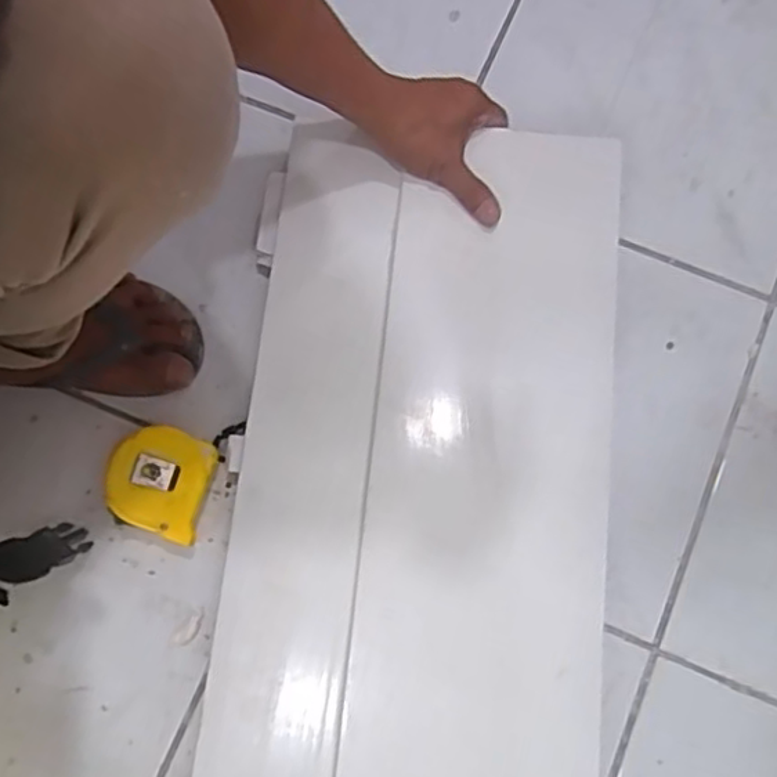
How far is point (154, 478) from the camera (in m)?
0.567
